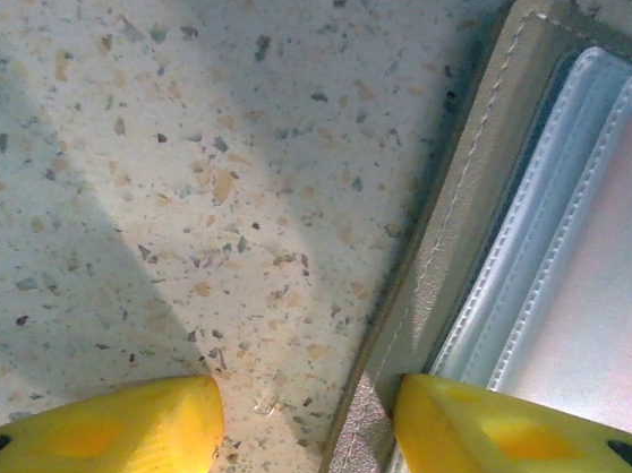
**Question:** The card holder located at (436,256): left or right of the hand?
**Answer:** Right

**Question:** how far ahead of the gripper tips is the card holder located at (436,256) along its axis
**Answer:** 0.5 cm

